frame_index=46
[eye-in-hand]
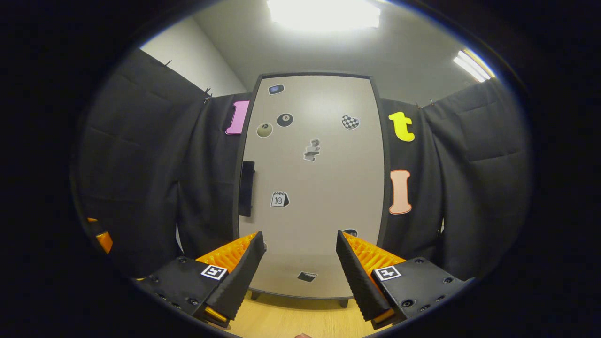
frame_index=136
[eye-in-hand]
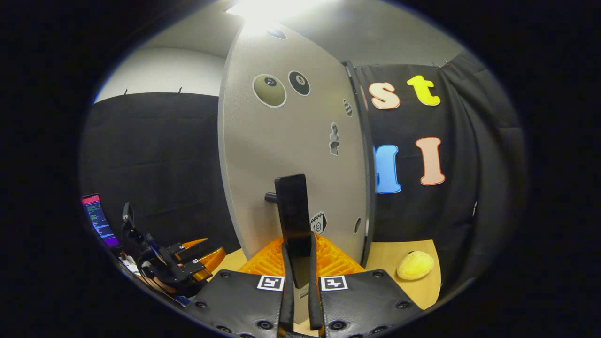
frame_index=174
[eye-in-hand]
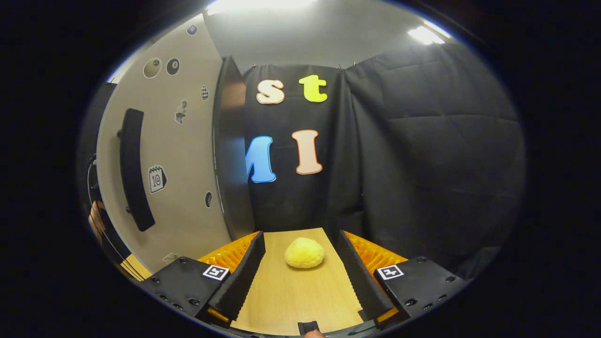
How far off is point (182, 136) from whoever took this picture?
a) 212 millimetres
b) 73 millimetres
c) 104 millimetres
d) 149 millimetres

a) 212 millimetres

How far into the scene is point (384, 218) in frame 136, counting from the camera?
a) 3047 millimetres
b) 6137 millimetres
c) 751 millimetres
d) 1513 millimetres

c) 751 millimetres

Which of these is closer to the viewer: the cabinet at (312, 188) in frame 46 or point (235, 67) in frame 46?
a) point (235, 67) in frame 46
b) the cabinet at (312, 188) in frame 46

b) the cabinet at (312, 188) in frame 46

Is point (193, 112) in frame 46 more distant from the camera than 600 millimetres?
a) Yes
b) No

a) Yes

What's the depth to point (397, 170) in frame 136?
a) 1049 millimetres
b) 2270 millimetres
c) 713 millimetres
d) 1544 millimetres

c) 713 millimetres

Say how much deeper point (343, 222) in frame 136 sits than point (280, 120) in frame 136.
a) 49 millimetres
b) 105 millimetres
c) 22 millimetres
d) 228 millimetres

b) 105 millimetres

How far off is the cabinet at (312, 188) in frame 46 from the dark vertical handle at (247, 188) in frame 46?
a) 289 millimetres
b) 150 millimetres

b) 150 millimetres

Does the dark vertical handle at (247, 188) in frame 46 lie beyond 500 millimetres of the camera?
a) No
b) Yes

a) No

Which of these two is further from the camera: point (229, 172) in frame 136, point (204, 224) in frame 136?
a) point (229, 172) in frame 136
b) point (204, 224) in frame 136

b) point (204, 224) in frame 136

